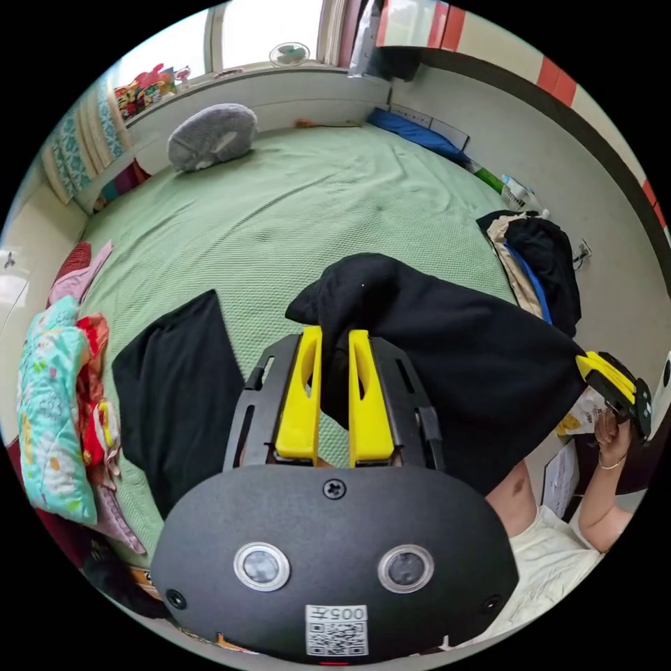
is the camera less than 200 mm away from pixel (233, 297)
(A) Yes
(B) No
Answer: (B)
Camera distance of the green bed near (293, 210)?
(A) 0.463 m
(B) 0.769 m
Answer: (A)
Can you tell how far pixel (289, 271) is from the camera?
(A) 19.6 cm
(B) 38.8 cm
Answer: (B)
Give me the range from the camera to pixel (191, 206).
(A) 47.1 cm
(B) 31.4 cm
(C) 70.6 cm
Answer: (A)
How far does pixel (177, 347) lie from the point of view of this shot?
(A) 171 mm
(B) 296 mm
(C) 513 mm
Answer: (B)
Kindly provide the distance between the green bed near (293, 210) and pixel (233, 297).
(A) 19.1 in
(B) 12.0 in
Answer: (B)
